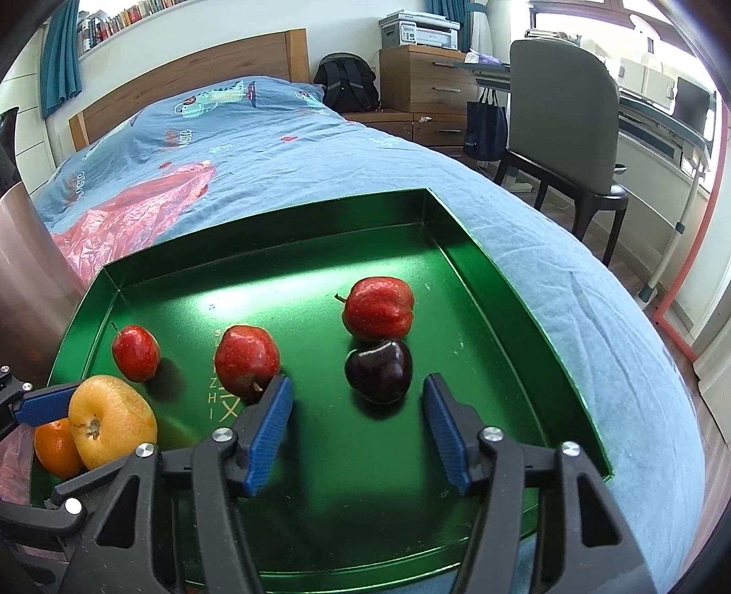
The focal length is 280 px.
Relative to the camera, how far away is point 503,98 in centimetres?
108.8

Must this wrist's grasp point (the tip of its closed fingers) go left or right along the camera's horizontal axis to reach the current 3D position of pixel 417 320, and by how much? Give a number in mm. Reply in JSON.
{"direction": "right", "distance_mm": 32}

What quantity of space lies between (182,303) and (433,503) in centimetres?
19.9

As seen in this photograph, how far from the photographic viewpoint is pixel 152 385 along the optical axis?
0.432ft

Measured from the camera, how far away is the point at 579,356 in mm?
117

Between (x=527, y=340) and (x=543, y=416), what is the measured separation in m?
0.038

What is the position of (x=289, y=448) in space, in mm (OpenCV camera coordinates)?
(-30, 62, 110)

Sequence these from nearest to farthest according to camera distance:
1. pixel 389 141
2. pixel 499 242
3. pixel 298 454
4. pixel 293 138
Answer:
pixel 298 454 → pixel 499 242 → pixel 389 141 → pixel 293 138

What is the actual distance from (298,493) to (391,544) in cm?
4.3

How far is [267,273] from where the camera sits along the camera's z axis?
0.189 metres

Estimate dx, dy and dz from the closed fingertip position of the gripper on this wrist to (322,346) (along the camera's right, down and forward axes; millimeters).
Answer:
(-19, -16, 17)

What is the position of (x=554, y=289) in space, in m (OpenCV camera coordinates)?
(0.130, -0.012, 0.152)

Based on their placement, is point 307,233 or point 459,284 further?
point 307,233

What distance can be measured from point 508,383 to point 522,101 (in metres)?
0.962

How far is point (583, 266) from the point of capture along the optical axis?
169mm

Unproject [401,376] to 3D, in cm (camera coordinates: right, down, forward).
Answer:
(1.8, 2.9, 11.2)

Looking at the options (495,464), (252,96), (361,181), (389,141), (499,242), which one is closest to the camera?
(495,464)

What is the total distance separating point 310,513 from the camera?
0.090m

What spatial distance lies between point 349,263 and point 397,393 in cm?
10.4

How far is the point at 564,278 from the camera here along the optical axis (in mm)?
156

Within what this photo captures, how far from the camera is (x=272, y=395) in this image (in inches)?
3.98

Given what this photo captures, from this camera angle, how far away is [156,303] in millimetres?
180

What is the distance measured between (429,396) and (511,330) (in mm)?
56

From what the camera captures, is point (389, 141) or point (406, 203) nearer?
point (406, 203)

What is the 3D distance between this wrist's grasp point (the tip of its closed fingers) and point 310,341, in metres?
0.037

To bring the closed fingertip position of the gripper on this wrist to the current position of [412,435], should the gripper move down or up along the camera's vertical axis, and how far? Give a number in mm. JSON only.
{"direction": "down", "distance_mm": 19}

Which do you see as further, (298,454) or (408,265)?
(408,265)
